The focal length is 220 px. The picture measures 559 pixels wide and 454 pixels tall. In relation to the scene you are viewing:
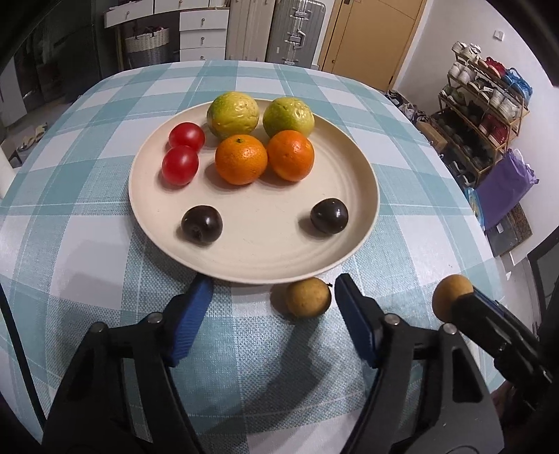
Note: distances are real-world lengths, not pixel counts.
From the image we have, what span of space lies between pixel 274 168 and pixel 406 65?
258.1 centimetres

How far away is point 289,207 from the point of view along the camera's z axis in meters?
0.163

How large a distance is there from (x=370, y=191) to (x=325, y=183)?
4.1 centimetres

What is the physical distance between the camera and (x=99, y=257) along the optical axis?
0.116 metres

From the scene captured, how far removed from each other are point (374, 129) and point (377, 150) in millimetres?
60

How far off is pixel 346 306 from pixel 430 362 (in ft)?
0.171

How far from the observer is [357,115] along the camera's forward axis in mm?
296

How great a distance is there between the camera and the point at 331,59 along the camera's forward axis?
64.54 inches

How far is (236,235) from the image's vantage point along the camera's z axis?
0.469 ft

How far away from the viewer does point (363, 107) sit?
0.325m

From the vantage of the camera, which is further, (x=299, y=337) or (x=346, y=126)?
(x=346, y=126)

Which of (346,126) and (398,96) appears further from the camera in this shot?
(398,96)

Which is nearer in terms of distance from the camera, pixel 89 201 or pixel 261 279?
pixel 261 279

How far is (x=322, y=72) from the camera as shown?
1.348 feet

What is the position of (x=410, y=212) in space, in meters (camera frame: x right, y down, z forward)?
(0.141, -0.006, 0.191)

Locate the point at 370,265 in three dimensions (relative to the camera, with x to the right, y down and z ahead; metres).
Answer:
(0.073, 0.036, 0.149)

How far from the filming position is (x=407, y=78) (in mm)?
1623
